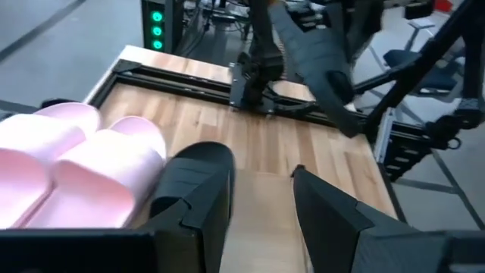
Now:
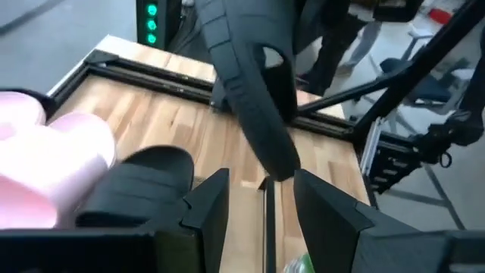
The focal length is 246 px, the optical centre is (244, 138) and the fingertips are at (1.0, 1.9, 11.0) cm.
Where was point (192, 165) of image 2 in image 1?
[232, 157]
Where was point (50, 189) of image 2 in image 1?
[127, 180]
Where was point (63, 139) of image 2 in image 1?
[125, 139]
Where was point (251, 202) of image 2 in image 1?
[284, 188]
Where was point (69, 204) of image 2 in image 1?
[142, 191]
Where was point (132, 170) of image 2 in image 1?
[184, 163]
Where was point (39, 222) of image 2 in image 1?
[119, 207]
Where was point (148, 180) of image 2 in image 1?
[201, 171]
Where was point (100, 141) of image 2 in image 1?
[153, 140]
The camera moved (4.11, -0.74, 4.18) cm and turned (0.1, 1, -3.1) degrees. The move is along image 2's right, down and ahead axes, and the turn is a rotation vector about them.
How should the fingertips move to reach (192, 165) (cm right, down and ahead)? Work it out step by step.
Same point in image 1: (232, 157)
Lens distortion: small
With the camera's turn undone = (232, 157) rotated by (-0.1, -1, 3.1) degrees = (227, 157)
Parallax in x = 227 - 192 = 35 px
Pixels from centre = 227 - 244 = -17 px
Depth = (focal length · move right - pixels from centre · move ahead) / parallax = (246 · 4.11 - (-17) · 4.18) / 35 = (1011.06 - (-71.06)) / 35 = 1082.12 / 35 = 30.9 cm
Right of the camera = (x - centre x) · depth / focal length = (192 - 244) · 30.9 / 246 = -6.5 cm
Down from the camera = (y - centre y) · depth / focal length = (165 - 138) · 30.9 / 246 = 3.4 cm
Offset = (right, down, depth) - fingertips = (-6.5, 3.4, 30.9) - (1.0, 1.9, 11.0) = (-7.5, 1.5, 19.9) cm
Between the fingers? no
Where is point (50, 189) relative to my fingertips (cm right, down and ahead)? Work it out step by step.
Same point in image 1: (127, 180)
Lens distortion: small
With the camera's turn undone = (127, 180) rotated by (-0.1, -1, 3.1) degrees = (120, 174)
Parallax in x = 120 - 50 = 70 px
Pixels from centre = 120 - 244 = -124 px
Depth = (focal length · move right - pixels from centre · move ahead) / parallax = (246 · 4.11 - (-124) · 4.18) / 70 = (1011.06 - (-518.32)) / 70 = 1529.38 / 70 = 21.8 cm
Right of the camera ≈ -17.4 cm
Down from the camera ≈ 4.6 cm
Offset = (right, down, depth) - fingertips = (-17.4, 4.6, 21.8) - (1.0, 1.9, 11.0) = (-18.4, 2.7, 10.8) cm
Between the fingers? no
